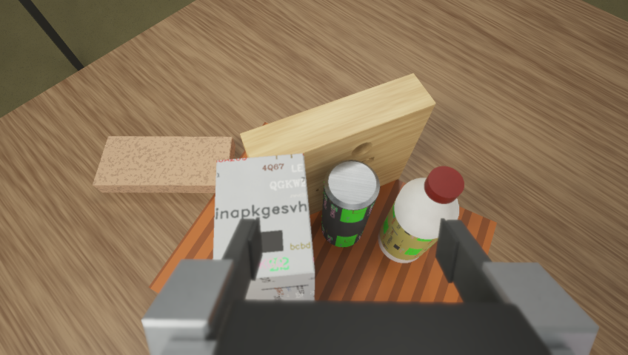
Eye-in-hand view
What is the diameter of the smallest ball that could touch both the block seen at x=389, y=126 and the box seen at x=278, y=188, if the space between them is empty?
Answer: 0.8 inches
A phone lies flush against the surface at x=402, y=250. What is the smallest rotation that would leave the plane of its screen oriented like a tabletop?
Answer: 90 deg
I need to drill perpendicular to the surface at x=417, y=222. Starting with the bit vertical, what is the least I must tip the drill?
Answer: 64 deg
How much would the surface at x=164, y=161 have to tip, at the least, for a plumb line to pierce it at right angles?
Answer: 0 deg
